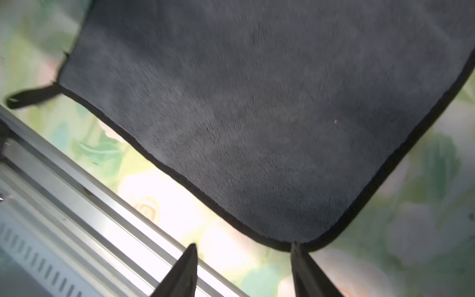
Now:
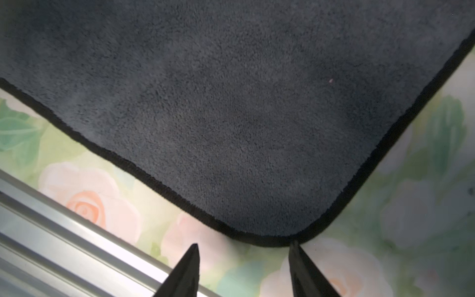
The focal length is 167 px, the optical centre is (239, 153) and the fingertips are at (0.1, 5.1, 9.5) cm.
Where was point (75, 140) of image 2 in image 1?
[147, 159]
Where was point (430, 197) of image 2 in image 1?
[431, 219]
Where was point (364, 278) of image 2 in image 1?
[372, 289]
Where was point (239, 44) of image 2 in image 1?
[266, 96]
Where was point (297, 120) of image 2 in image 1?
[309, 150]
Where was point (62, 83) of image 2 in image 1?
[143, 120]
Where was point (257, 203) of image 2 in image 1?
[276, 213]
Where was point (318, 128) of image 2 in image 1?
[326, 156]
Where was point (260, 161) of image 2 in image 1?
[280, 180]
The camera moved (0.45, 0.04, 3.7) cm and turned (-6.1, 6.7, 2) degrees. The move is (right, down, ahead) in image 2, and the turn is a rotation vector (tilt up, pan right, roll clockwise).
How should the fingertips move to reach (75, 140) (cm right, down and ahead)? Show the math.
Same point in image 1: (147, 159)
Lens distortion: small
Without the rotation = (147, 159) rotated by (6.1, -6.7, -2) degrees = (120, 145)
Shift in x = 120 - 75 = 45 px
Pixels from centre = 120 - 239 = -119 px
Depth = (focal length * move right - pixels from centre * move ahead) / shift = (167 * 0.45 - (-119) * 3.7) / 45 = (75.15 - (-440.3)) / 45 = 515.45 / 45 = 11.5 cm
Right of the camera = (x - centre x) * depth / focal length = (75 - 239) * 11.5 / 167 = -11.3 cm
Down from the camera = (y - centre y) * depth / focal length = (140 - 153) * 11.5 / 167 = -0.9 cm
Offset = (right, down, depth) - fingertips = (-11.3, -0.9, 11.5) - (0.1, 5.1, 9.5) = (-11.4, -6.0, 2.0) cm
Between the fingers? no
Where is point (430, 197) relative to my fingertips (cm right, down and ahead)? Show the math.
Same point in image 1: (431, 219)
Lens distortion: small
Without the rotation = (431, 219) rotated by (6.1, -6.7, -2) degrees = (388, 188)
Shift in x = 388 - 430 = -42 px
Pixels from centre = 388 - 239 = 149 px
Depth = (focal length * move right - pixels from centre * move ahead) / shift = (167 * 0.45 - 149 * 3.7) / (-42) = (75.15 - 551.3) / (-42) = -476.15 / (-42) = 11.3 cm
Right of the camera: about 13.0 cm
Down from the camera: about 2.8 cm
Offset = (right, down, depth) - fingertips = (13.0, 2.8, 11.3) - (0.1, 5.1, 9.5) = (12.9, -2.3, 1.8) cm
Between the fingers? no
